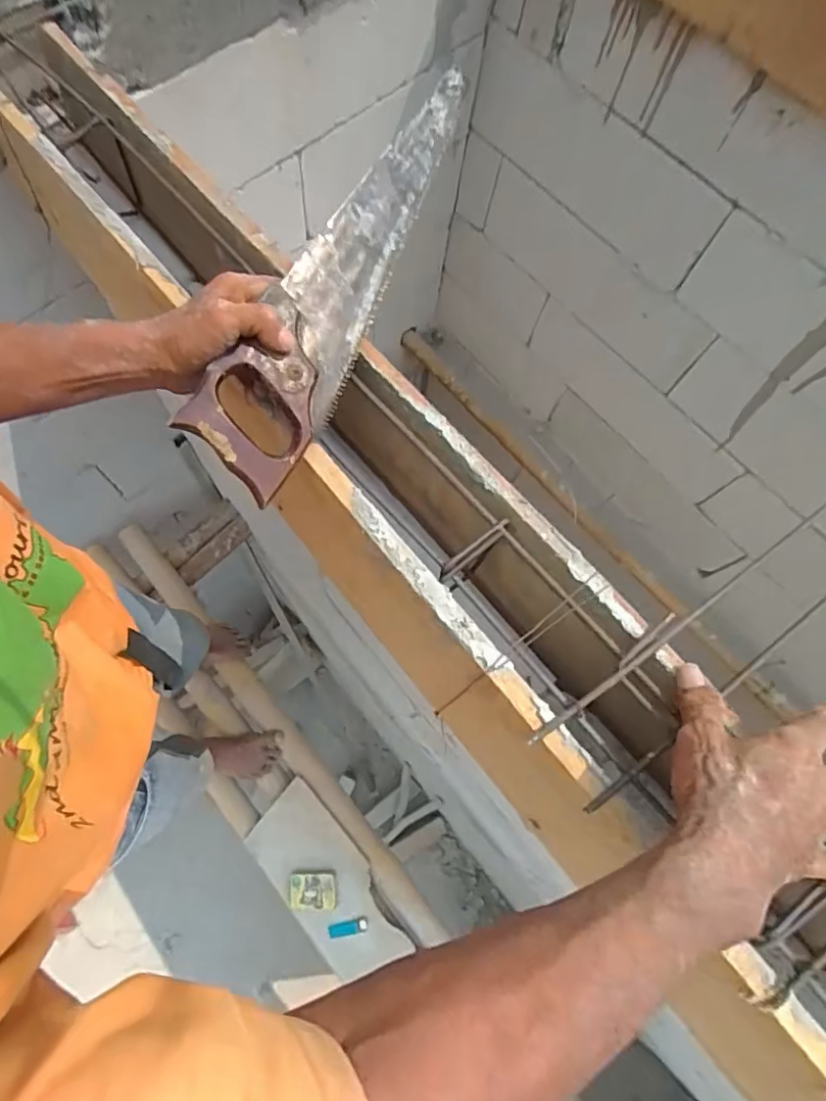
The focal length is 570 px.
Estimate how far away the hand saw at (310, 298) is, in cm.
46.6
